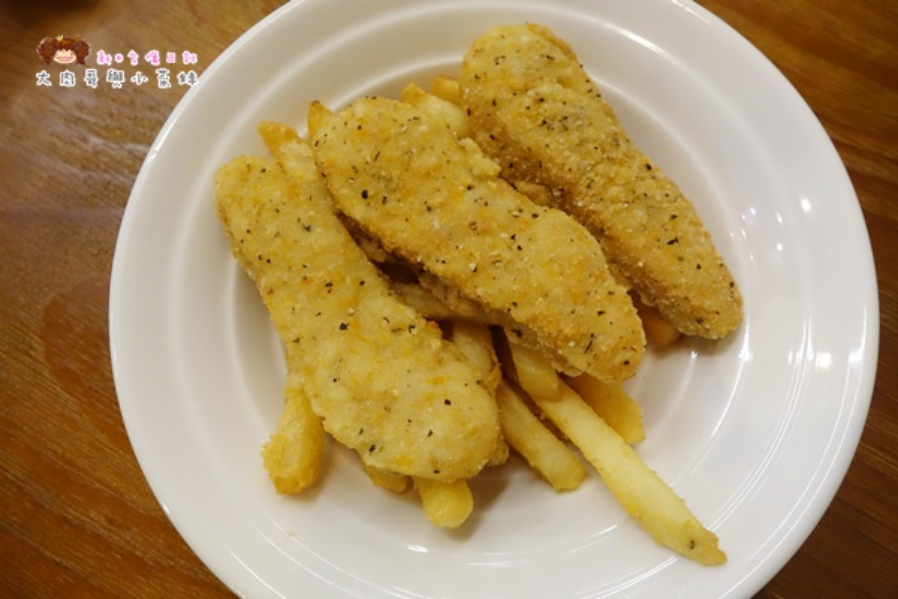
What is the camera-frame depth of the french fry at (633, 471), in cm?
18.6
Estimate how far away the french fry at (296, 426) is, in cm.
20.0
